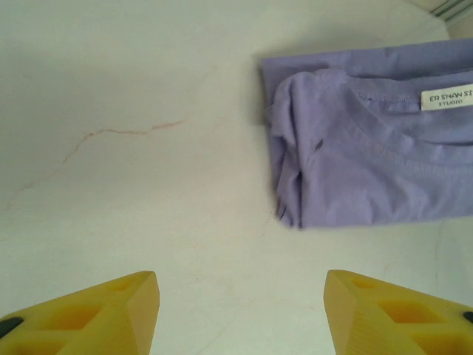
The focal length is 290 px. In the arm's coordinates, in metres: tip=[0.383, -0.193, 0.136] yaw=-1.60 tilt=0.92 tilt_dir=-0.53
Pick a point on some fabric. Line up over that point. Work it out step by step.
Fabric: pixel (360, 158)
Going straight down, the gripper lands at: (145, 280)
Offset right in the image ~ 0.159 m
Offset up in the image ~ 0.098 m
Image right, in the arm's axes = (cos(yaw), sin(yaw)) = (cos(-1.60), sin(-1.60)) = (-0.029, -1.000)
Image up, in the arm's axes = (-sin(yaw), cos(yaw)) = (1.000, -0.029)
Move = offset right * image right + offset up * image up = 0.159 * (-0.029, -1.000) + 0.098 * (1.000, -0.029) = (0.093, -0.162) m
Target = tip + move = (0.383, -0.193) + (0.093, -0.162) = (0.476, -0.355) m
Length of the move = sqrt(0.093**2 + (-0.162)**2) = 0.187 m
Lined up to begin with (within 0.02 m)? 0.187 >= 0.02, so no
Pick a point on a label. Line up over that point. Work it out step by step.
Label: pixel (457, 96)
Going straight down, the gripper lands at: (145, 280)
Offset right in the image ~ 0.202 m
Offset up in the image ~ 0.137 m
Image right, in the arm's axes = (cos(yaw), sin(yaw)) = (cos(-1.60), sin(-1.60)) = (-0.029, -1.000)
Image up, in the arm's axes = (-sin(yaw), cos(yaw)) = (1.000, -0.029)
Move = offset right * image right + offset up * image up = 0.202 * (-0.029, -1.000) + 0.137 * (1.000, -0.029) = (0.131, -0.206) m
Target = tip + move = (0.383, -0.193) + (0.131, -0.206) = (0.514, -0.399) m
Length of the move = sqrt(0.131**2 + (-0.206)**2) = 0.244 m
Lined up to begin with (within 0.02 m)? 0.244 >= 0.02, so no
